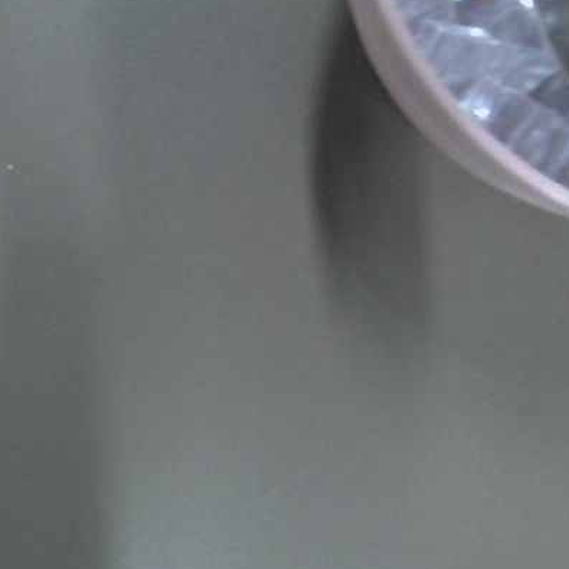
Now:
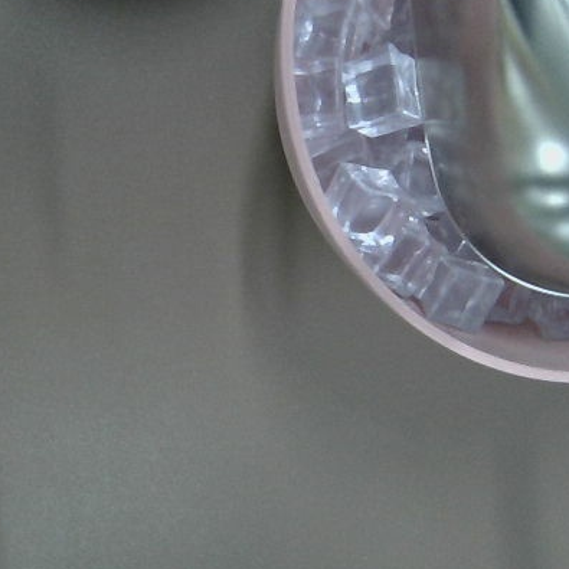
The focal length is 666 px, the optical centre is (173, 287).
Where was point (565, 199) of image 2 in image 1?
out of view
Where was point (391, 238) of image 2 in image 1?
[488, 110]
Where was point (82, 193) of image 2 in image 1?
[133, 111]
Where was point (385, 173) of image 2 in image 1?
[480, 31]
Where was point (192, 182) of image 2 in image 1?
[253, 93]
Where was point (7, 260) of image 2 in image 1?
[54, 186]
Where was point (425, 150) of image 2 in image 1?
[526, 0]
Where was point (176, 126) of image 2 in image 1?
[233, 32]
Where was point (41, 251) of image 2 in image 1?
[89, 176]
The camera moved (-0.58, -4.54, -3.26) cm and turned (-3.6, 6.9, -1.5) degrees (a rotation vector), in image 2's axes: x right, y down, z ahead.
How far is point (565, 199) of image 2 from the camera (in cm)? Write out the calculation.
Match in image 1: out of view, so can't triangulate
Depth ≈ 20.7 cm
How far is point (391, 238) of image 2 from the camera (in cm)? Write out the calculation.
Match in image 1: (488, 110)
Lens distortion: small
Corrected for the turn = (488, 110) rotated by (3.6, -6.9, 1.5) degrees = (404, 81)
Shift in y = 81 - 238 = -157 px
Pixels from centre = 81 - 287 = -206 px
Depth = (focal length * move down - pixels from centre * move ahead) / shift = (666 * (-4.54) - (-206) * (-3.26)) / (-157) = (-3023.64 - 671.56) / (-157) = -3695.2 / (-157) = 23.5 cm
